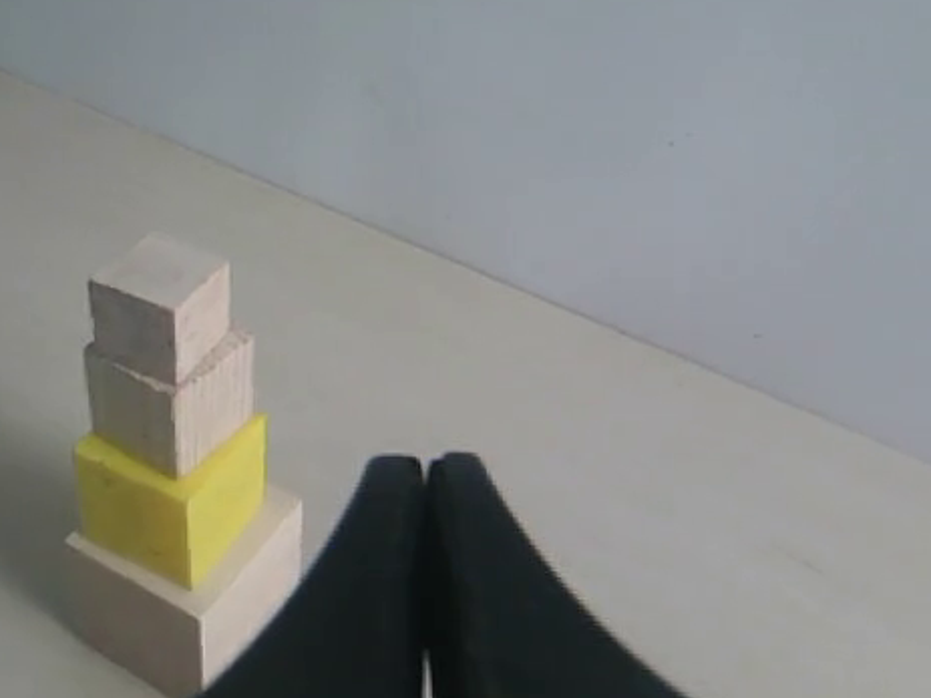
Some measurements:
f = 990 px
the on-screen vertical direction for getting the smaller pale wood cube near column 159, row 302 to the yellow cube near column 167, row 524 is down
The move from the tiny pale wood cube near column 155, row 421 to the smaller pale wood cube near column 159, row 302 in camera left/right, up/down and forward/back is 0.9 cm to the right, 5.0 cm up and 3.0 cm back.
